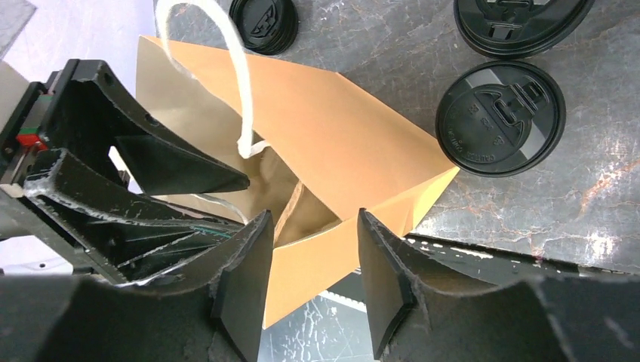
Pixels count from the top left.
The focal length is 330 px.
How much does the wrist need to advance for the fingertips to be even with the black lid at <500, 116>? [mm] 110 mm along the approach axis.
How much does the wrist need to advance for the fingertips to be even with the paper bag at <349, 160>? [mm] 68 mm along the approach axis.
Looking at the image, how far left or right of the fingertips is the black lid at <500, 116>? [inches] About 5.4 in to the right, I think.
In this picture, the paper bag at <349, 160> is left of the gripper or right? Right!
